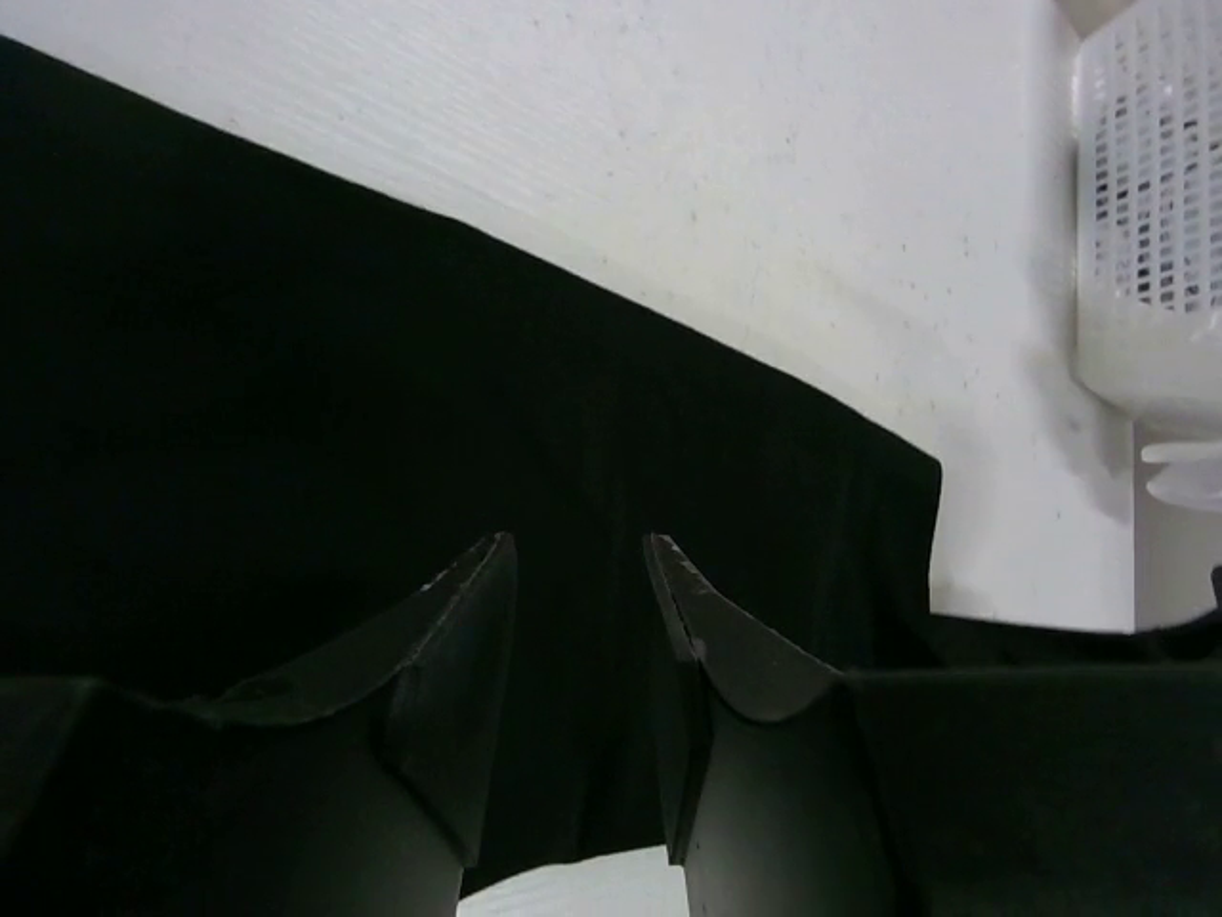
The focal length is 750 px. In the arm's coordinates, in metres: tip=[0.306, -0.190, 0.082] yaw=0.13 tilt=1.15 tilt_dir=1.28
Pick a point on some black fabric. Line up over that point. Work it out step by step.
Black fabric: at (287, 383)
Where the gripper would land: (422, 551)
Error right in the image ≈ -0.036 m
Error up in the image ≈ 0.040 m
Image right, in the arm's axes = (cos(yaw), sin(yaw)) = (cos(0.13), sin(0.13)) = (0.992, 0.130)
Image up, in the arm's axes = (-sin(yaw), cos(yaw)) = (-0.130, 0.992)
Move = error right * image right + error up * image up = -0.036 * (0.992, 0.130) + 0.040 * (-0.130, 0.992) = (-0.041, 0.035) m
New position = tip + move = (0.306, -0.190) + (-0.041, 0.035) = (0.265, -0.155) m
Distance to move = sqrt((-0.041)^2 + 0.035^2) = 0.054 m
Already lined up (within 0.02 m)? 0.054 >= 0.02, so no
